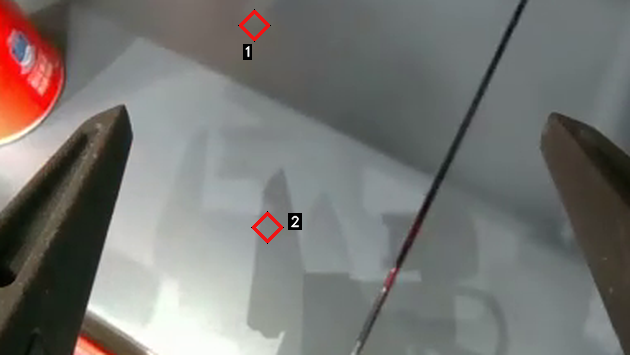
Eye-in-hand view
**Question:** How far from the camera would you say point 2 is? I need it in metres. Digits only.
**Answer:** 0.242

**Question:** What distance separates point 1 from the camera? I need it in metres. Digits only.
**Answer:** 0.277

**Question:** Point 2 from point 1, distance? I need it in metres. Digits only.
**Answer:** 0.108

